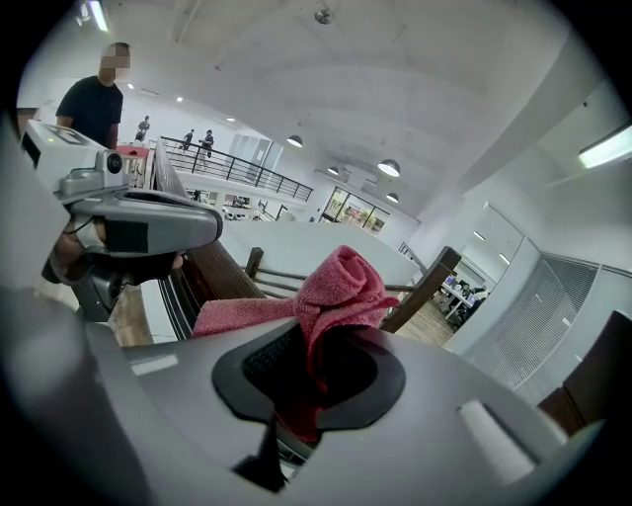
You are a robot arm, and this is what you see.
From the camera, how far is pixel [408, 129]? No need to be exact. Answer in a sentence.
The camera is 8 ft from pixel [408, 129].
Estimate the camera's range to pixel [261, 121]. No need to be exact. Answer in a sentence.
It's 12 ft away.
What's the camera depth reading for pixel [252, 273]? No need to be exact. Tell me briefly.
Approximately 7 ft.
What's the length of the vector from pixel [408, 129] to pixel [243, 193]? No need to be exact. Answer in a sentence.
They're about 17 ft apart.
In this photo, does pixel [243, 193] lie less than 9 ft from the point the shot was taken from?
no
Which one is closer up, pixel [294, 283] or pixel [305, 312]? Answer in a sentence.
Pixel [305, 312] is the nearer one.
